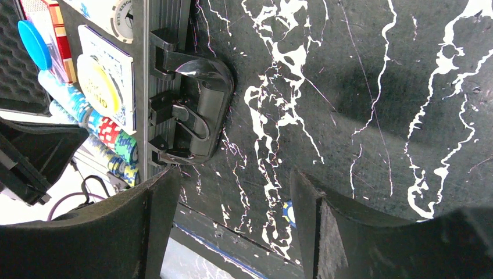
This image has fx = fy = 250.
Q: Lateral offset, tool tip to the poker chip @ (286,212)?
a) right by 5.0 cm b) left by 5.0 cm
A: a)
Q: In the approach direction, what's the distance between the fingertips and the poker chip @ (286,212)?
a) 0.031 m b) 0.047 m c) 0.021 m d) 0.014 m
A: a)
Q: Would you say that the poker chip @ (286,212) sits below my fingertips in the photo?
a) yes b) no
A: a)
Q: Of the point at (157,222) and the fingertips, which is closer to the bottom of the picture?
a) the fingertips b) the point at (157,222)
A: b)
